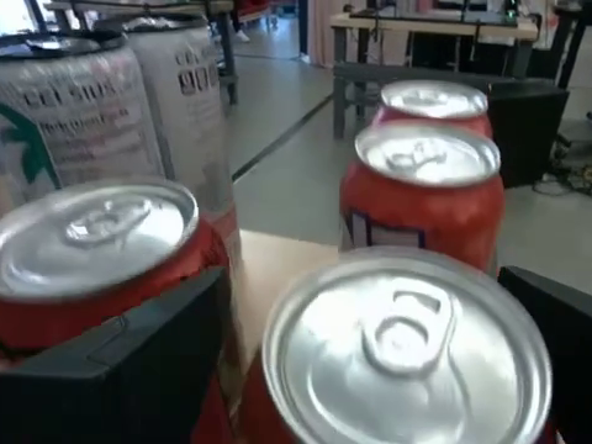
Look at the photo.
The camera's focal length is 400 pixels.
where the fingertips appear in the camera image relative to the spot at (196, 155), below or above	Below.
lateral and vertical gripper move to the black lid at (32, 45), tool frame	Left: 0.122 m and up: 0.064 m.
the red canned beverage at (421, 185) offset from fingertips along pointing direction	0.034 m.
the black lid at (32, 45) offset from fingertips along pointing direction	0.062 m.
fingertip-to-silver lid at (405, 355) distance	0.038 m.
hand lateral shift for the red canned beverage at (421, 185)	Right: 0.018 m.
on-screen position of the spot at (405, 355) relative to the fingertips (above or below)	Below.
